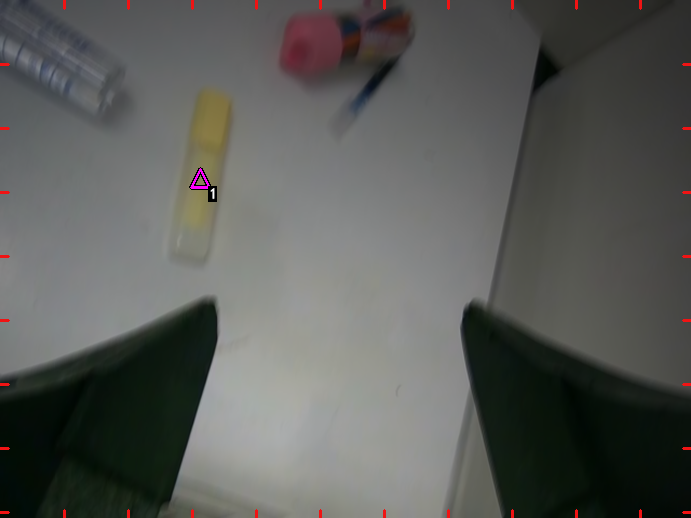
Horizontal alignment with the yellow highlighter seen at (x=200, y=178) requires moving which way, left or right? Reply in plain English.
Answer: Measured against the claw, the yellow highlighter seen at (x=200, y=178) lies left.
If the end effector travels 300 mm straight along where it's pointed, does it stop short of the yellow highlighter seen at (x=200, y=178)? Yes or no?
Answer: No
